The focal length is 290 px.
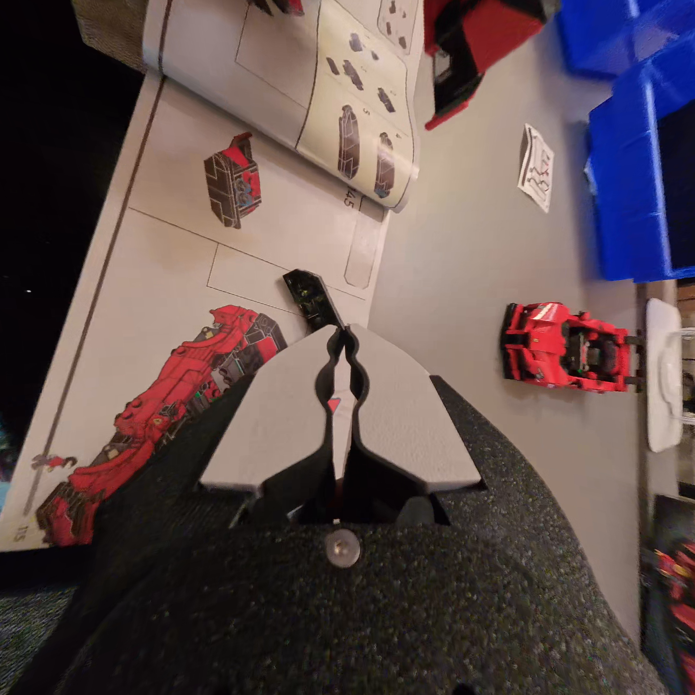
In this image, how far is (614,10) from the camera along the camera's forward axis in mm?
253

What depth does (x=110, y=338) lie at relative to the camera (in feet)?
0.357

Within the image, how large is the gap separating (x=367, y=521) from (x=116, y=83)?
0.745 ft

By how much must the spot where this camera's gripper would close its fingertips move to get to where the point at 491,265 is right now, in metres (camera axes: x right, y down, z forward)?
(0.117, -0.057, 0.090)

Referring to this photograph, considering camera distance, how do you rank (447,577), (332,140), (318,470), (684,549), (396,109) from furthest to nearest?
(684,549), (396,109), (332,140), (318,470), (447,577)

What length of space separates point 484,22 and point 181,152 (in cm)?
11.4

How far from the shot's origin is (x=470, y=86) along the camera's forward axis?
0.082m

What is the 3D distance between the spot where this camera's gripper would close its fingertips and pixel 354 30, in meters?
0.169

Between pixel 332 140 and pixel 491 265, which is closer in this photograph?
pixel 332 140

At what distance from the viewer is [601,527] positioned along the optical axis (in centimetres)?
32.8

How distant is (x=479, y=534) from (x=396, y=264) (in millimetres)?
155

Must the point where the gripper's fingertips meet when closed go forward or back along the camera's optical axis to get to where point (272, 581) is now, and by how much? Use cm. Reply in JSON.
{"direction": "back", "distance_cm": 9.8}

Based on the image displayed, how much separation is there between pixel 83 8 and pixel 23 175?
68 millimetres

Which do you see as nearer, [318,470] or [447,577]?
[447,577]

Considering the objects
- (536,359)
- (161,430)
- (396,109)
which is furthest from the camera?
(536,359)

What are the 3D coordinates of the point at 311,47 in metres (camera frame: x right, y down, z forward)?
(-0.017, -0.139, 0.135)

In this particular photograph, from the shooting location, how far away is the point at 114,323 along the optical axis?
109 millimetres

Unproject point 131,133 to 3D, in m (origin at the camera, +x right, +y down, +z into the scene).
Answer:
(-0.083, -0.082, 0.112)

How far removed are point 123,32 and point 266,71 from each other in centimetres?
5.4

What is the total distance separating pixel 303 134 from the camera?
134 mm

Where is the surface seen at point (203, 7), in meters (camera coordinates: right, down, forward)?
(-0.053, -0.126, 0.108)

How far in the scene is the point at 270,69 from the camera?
0.122 metres

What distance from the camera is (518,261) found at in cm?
25.5

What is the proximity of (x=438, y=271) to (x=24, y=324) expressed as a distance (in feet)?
0.676

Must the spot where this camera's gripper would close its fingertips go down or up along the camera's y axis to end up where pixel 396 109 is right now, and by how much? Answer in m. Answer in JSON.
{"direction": "up", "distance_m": 0.128}

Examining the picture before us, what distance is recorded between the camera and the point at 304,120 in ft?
0.432

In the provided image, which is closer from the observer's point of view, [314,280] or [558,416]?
[314,280]
